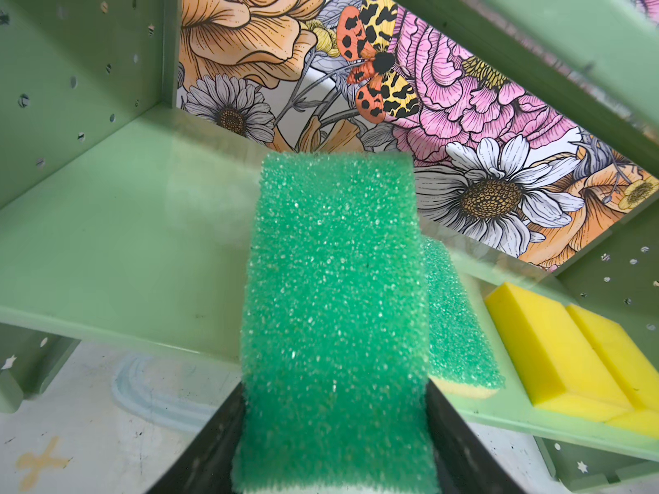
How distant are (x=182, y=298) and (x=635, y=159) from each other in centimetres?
39.9

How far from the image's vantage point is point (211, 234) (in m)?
0.170

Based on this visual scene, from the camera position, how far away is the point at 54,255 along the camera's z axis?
126 millimetres

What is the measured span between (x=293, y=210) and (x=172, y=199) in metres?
0.117

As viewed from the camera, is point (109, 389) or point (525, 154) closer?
point (109, 389)

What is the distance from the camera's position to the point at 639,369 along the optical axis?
22.1 centimetres

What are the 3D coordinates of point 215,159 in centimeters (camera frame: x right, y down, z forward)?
(-9.0, -6.4, 22.0)

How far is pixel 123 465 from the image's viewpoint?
7.29 inches

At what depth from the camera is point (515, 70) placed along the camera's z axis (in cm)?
20.7

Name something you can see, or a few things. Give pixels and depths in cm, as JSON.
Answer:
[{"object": "green sponge", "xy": [334, 278], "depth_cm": 9.0}]

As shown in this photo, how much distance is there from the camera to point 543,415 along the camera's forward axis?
0.188 meters

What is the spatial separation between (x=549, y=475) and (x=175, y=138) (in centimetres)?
49.2

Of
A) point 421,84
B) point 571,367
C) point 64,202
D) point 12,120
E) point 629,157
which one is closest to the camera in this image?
point 12,120

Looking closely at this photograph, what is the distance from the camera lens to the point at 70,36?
135mm

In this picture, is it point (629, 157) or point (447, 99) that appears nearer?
point (629, 157)

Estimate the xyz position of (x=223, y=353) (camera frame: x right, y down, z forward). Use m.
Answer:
(-0.048, 0.045, 0.130)

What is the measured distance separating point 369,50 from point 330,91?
0.070 m

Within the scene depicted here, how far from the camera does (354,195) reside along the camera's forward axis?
9.9 centimetres
